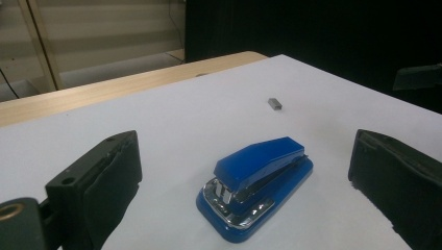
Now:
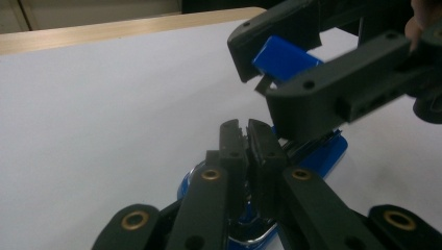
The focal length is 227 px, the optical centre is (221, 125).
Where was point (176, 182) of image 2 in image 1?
[194, 194]
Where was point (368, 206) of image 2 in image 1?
[325, 207]
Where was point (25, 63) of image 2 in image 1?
[82, 115]
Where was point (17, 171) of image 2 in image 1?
hidden
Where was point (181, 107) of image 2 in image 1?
[194, 142]
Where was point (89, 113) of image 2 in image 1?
hidden
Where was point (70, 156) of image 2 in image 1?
hidden
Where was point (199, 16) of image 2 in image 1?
[202, 63]
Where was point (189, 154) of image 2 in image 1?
[201, 175]
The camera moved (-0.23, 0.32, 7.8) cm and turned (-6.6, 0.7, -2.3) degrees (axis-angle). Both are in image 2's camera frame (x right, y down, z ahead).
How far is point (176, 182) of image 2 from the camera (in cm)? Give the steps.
Same point in image 1: (194, 194)
Lens distortion: small
Without the rotation = (194, 194) rotated by (6.6, -0.7, 2.3) degrees = (190, 165)
Disparity in y = 165 - 182 = -17 px
Pixels from centre = 165 - 125 = 40 px
Depth = (focal length * move down - pixels from centre * move ahead) / disparity = (227 * 0.32 - 40 * 7.8) / (-17) = (72.64 - 312) / (-17) = -239.36 / (-17) = 14.1 cm
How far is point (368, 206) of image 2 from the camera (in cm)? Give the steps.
Same point in image 1: (325, 207)
Lens distortion: small
Without the rotation = (325, 207) rotated by (6.6, -0.7, 2.3) degrees = (315, 182)
Disparity in x = 315 - 368 = -53 px
Pixels from centre = 315 - 221 = 94 px
Depth = (focal length * move right - pixels from centre * move ahead) / disparity = (227 * (-0.23) - 94 * 7.8) / (-53) = (-52.21 - 733.2) / (-53) = -785.41 / (-53) = 14.8 cm
